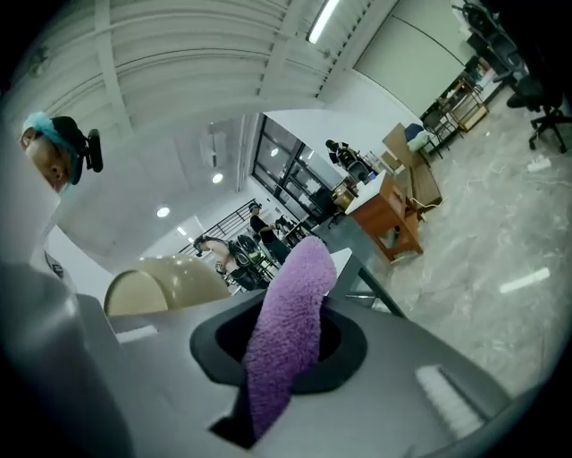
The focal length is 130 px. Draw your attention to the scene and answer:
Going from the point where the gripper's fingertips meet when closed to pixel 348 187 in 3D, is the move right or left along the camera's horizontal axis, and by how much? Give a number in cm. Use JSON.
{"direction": "right", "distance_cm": 76.7}

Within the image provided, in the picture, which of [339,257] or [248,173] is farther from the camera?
[248,173]

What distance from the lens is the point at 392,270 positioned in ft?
3.704

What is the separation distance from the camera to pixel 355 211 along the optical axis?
4.093 feet

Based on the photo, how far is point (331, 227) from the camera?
378.2 centimetres

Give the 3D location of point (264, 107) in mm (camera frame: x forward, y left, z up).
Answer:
(1739, 285, 1854)

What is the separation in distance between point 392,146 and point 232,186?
7.654 m

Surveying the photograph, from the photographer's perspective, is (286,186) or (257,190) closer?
(286,186)

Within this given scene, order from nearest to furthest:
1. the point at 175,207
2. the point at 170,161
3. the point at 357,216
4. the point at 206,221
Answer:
1. the point at 357,216
2. the point at 170,161
3. the point at 175,207
4. the point at 206,221

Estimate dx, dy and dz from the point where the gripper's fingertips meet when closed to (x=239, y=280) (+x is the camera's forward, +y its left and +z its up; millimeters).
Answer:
(1524, 535, -656)

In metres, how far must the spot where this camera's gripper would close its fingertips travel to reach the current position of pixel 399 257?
1.678

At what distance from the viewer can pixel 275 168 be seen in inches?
231.86

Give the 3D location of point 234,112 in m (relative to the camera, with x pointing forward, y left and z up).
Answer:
(1.463, 0.641, 1.524)

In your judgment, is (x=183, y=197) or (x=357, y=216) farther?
(x=183, y=197)

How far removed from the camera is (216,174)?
18.932 ft

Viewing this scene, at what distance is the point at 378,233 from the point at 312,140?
3546mm

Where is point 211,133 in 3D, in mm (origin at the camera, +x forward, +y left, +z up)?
(4316, 2735, 3539)

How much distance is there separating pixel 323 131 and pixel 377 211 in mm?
3281

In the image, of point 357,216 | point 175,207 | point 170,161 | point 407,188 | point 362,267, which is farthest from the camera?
point 175,207

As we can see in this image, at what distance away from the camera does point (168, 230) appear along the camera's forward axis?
5.954 metres

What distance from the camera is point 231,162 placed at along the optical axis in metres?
6.262

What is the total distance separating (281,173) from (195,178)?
394.1cm

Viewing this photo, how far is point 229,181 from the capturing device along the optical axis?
23.572 ft

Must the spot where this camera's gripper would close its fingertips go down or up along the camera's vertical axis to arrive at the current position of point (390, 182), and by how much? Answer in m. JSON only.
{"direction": "up", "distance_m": 0.511}

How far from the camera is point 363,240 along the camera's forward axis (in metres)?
1.770

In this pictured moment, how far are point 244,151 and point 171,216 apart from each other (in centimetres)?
480.8

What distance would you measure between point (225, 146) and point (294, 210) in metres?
4.361
